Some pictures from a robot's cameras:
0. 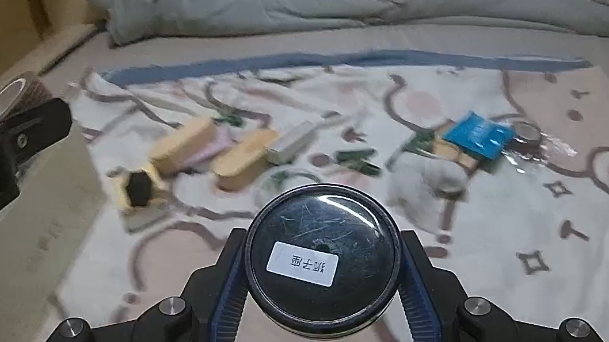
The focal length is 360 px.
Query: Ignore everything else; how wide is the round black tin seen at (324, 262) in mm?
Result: Around 45 mm
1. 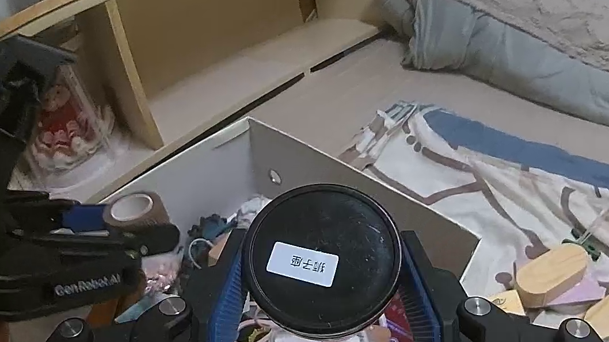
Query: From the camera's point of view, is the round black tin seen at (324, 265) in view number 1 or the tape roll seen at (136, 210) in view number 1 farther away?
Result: The tape roll
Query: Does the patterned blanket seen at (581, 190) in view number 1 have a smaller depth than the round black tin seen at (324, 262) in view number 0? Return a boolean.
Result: False
